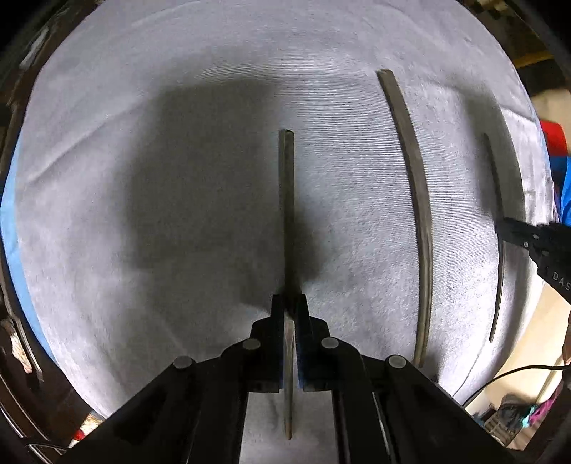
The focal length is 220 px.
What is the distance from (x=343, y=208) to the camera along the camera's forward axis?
126 millimetres

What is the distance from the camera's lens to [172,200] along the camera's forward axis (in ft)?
0.380

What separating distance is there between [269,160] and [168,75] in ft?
0.330

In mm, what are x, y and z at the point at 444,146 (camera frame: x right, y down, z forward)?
(127, -79, 127)

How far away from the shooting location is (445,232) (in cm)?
13.6

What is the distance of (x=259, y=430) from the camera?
14.5cm

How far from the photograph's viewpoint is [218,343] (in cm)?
13.1

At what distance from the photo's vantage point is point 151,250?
4.66 inches

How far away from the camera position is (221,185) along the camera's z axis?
0.118 metres

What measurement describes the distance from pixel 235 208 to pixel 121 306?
0.360 feet

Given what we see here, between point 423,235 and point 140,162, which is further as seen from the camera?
point 423,235

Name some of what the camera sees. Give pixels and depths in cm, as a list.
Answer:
- grey cloth [143,178]: 11.1 cm

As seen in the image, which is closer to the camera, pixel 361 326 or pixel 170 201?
pixel 170 201

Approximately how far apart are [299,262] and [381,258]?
0.054m

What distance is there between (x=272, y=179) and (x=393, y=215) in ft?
0.264

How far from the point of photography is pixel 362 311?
137mm

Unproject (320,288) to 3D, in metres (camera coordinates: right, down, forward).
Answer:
(0.022, 0.026, 0.131)
